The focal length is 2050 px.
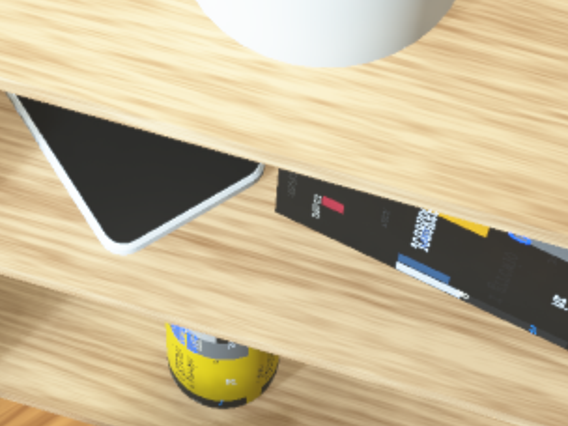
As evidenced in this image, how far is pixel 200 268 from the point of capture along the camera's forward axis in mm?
806

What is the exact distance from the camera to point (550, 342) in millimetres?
799

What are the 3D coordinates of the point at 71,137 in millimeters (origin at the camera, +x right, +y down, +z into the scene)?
(-85, -30, 816)

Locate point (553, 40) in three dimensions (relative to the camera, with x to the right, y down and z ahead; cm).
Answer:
(8.5, -5.5, 65.0)

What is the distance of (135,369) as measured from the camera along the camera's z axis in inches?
38.36

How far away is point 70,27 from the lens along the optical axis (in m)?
0.646

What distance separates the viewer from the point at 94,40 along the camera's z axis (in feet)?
2.114

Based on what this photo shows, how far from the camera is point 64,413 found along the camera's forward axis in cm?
97.0

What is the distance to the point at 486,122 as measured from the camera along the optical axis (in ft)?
2.093

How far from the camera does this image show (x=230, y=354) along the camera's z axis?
0.891 m

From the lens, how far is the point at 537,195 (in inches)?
24.77
